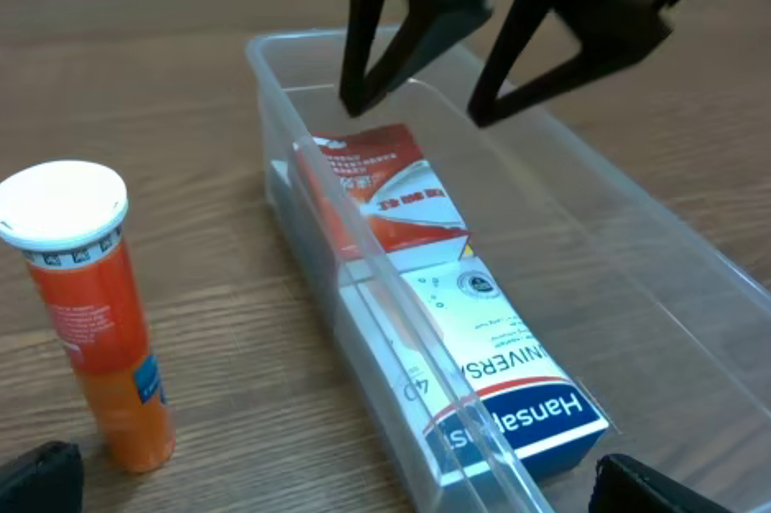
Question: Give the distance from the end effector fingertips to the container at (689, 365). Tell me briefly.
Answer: I estimate 11.0 in.

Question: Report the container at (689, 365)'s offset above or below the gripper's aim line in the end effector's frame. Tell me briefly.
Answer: It's 3.8 in down in the gripper's frame.

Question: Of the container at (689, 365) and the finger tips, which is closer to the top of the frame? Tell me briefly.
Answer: The container at (689, 365) is closer to the top edge than the finger tips.

